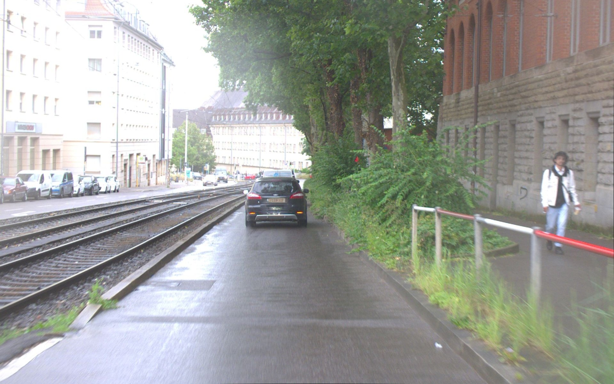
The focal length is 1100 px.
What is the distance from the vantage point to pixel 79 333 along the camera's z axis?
10498mm

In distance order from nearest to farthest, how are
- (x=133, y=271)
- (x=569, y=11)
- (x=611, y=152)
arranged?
1. (x=133, y=271)
2. (x=611, y=152)
3. (x=569, y=11)

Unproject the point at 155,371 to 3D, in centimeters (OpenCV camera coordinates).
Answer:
(-118, 144, 864)

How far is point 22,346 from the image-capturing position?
9482mm

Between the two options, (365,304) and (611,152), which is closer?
(365,304)

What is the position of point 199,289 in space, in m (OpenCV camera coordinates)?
(-1.41, 1.34, 14.61)

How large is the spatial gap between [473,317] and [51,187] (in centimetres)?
5911

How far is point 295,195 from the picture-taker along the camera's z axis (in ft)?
102

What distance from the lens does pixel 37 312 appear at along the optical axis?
12.7 meters

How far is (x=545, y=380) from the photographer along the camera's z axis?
7620 millimetres

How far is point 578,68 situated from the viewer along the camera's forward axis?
26.3 meters

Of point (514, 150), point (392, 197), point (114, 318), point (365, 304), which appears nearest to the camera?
point (114, 318)

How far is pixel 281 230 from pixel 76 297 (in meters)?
14.4

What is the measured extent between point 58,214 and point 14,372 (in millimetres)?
28527

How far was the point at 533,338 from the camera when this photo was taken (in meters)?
8.58

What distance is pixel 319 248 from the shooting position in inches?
878

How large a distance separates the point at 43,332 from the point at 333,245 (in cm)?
1300

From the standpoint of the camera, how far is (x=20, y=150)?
7861cm

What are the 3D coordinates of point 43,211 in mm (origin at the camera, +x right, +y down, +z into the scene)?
(-8970, 787, 37651)

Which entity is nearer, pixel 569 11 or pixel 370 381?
pixel 370 381

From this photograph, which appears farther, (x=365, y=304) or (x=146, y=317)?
(x=365, y=304)

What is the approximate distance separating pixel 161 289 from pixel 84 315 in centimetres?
268

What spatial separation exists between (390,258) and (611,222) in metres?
7.32
